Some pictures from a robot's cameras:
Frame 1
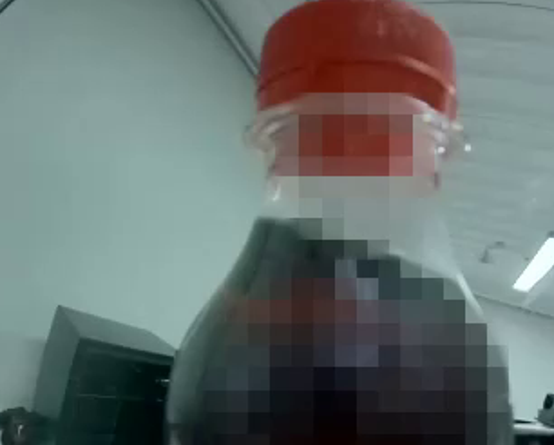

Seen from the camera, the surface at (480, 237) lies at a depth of 2.63 m.
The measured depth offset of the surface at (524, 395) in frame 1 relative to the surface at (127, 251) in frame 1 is 1.00 m.
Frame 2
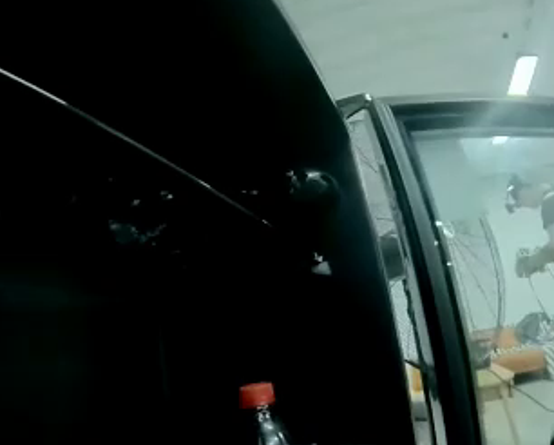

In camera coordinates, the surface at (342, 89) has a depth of 2.68 m.
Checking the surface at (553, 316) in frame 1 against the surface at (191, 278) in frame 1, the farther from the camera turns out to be the surface at (553, 316) in frame 1.
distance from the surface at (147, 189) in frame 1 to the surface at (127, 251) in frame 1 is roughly 0.31 m
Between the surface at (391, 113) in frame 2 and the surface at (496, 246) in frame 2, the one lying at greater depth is the surface at (391, 113) in frame 2.
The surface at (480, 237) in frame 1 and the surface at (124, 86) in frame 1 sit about 3.37 m from each other.
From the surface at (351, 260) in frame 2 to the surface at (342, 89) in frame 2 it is 2.82 m.
